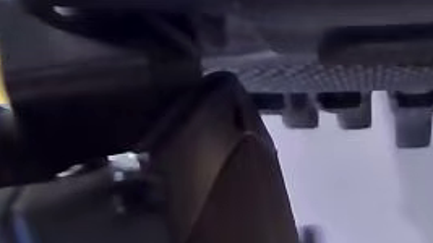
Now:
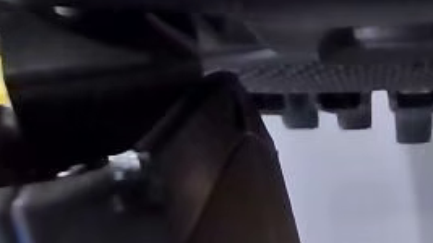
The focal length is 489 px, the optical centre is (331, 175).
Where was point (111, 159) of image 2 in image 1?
on the gripper
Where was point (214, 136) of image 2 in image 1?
on the gripper
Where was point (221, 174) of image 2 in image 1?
on the gripper
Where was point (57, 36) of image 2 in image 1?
on the gripper
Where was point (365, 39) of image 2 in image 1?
on the gripper
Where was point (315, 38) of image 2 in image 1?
on the gripper
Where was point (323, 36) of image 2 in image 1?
on the gripper
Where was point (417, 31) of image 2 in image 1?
on the gripper
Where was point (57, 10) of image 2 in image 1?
on the gripper
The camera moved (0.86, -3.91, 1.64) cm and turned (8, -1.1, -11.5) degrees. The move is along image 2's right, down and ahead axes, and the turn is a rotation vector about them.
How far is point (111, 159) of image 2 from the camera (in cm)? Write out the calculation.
Same point in image 1: it moves with the camera, so can't triangulate
Depth ~ 5.3 cm
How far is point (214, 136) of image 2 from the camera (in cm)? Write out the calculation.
Same point in image 1: it moves with the camera, so can't triangulate
Depth ~ 6.8 cm
